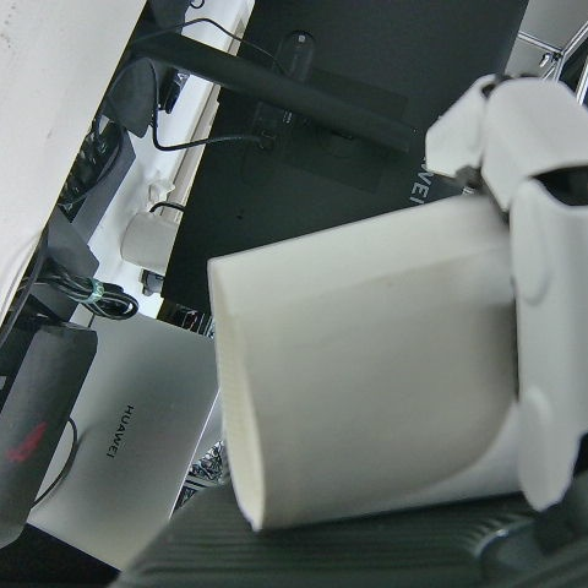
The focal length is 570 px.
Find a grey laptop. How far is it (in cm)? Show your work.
Pixel: (146, 398)
Endpoints: (96, 556), (173, 328)
Size in pixels = √((173 − 96)² + (556 − 328)²) = 241 px
True size ≈ 30.9 cm
Distance from the camera = focal length × true size / size in pixels = 570 × 30.9 / 241 = 73.1 cm
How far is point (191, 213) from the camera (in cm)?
70.0
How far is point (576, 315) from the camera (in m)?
0.077
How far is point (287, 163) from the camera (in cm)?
68.4
